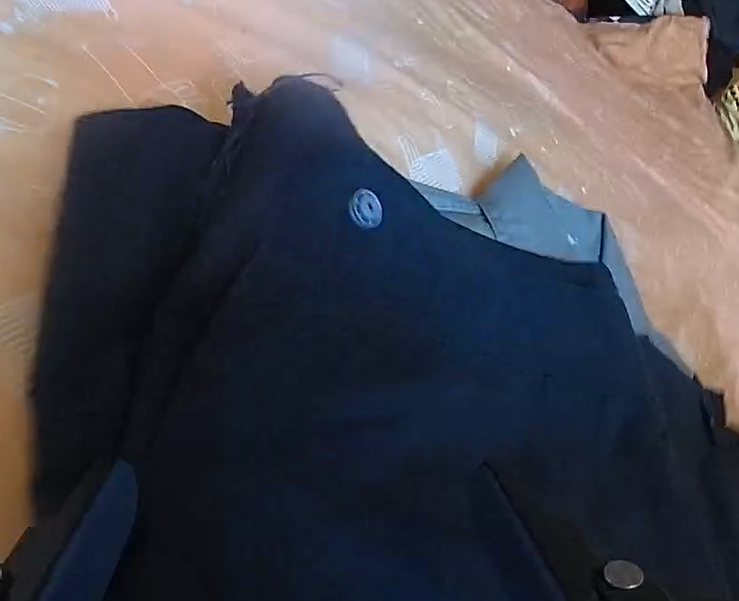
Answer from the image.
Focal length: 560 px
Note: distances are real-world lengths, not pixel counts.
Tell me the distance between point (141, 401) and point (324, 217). 80 mm
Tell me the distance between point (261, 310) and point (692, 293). 517 mm
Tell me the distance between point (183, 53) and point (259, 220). 88 mm
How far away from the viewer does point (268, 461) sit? 126 mm
